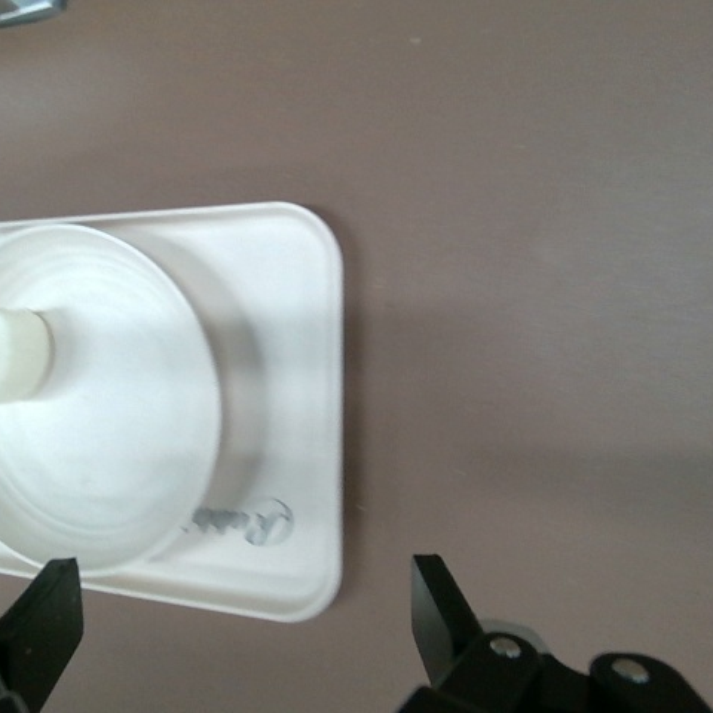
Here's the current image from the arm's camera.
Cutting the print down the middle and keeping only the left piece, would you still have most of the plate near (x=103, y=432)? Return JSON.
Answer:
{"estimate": "yes"}
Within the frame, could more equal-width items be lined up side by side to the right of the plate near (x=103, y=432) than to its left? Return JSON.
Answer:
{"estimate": "yes"}
